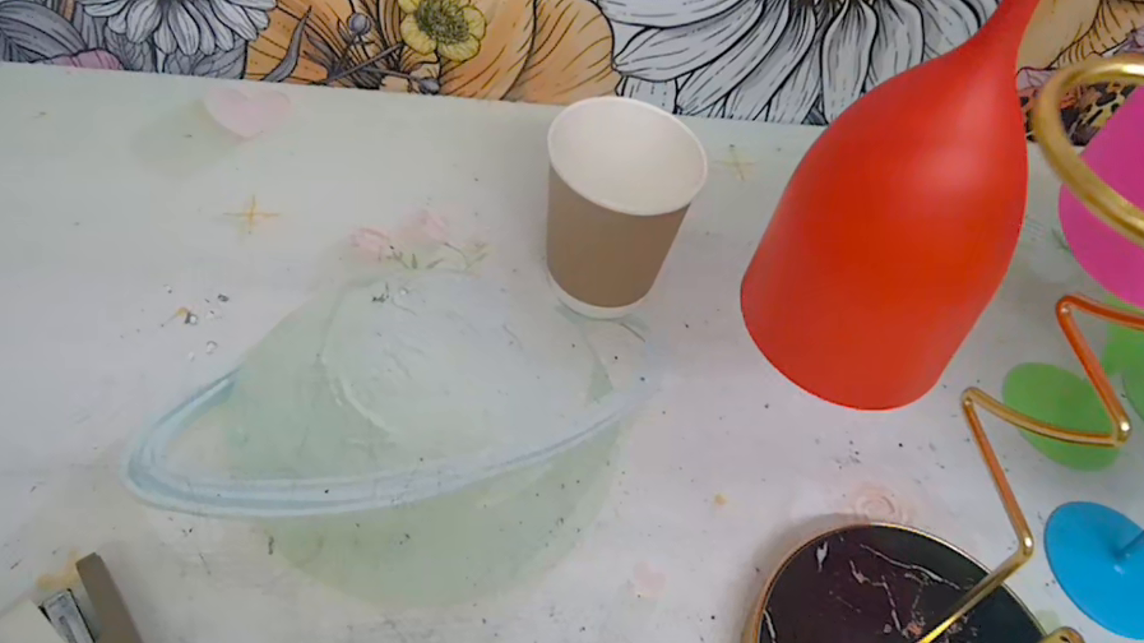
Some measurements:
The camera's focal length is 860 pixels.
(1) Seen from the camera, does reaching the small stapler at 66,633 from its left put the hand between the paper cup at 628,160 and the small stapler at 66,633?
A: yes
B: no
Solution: B
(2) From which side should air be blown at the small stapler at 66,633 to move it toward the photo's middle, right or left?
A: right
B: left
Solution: B
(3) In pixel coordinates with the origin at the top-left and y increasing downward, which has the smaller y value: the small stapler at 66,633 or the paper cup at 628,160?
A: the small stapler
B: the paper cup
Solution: B
